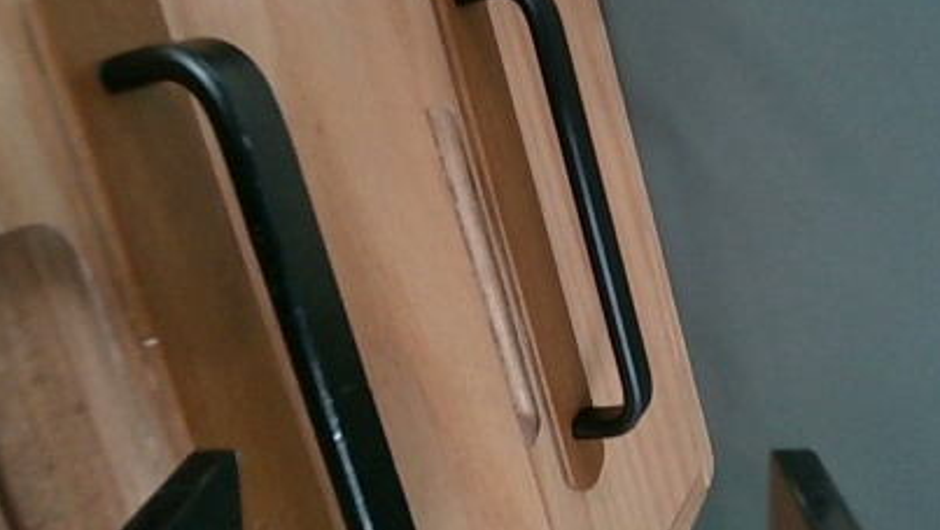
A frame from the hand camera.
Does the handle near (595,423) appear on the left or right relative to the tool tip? Looks like right.
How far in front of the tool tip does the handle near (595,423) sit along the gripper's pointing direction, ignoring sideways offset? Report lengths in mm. Around 165 mm forward.
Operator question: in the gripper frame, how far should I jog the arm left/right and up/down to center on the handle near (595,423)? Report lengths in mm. Move 25 mm right and 65 mm down.
